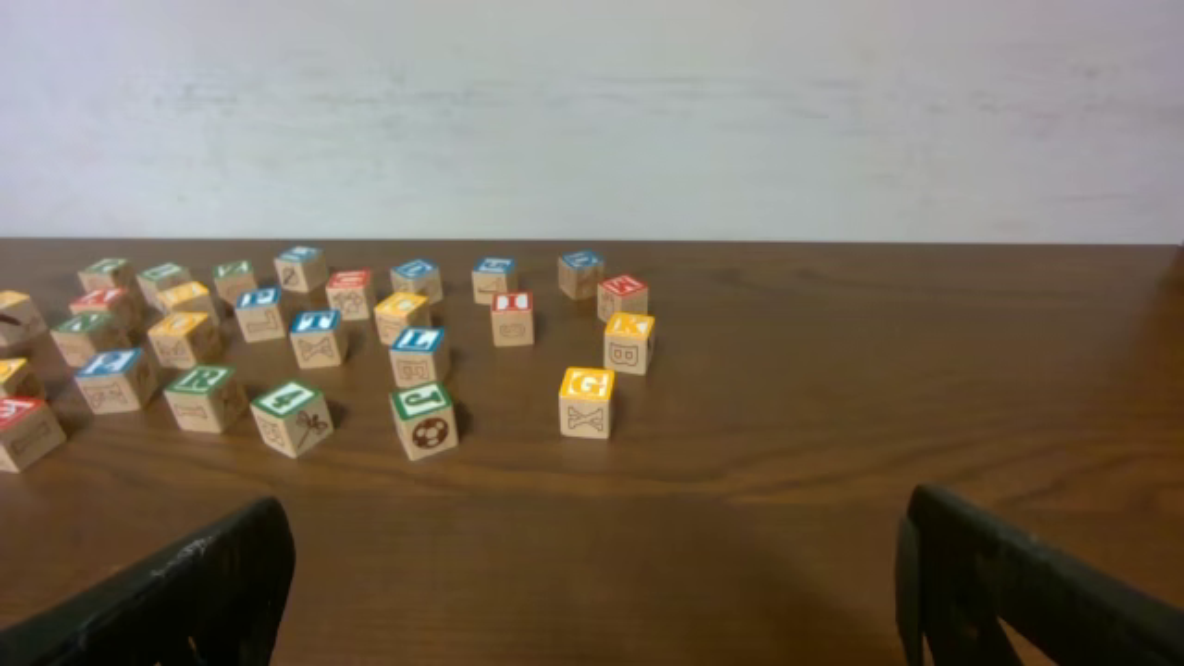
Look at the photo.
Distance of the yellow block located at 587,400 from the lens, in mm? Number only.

347

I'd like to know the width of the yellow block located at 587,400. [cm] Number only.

3.1

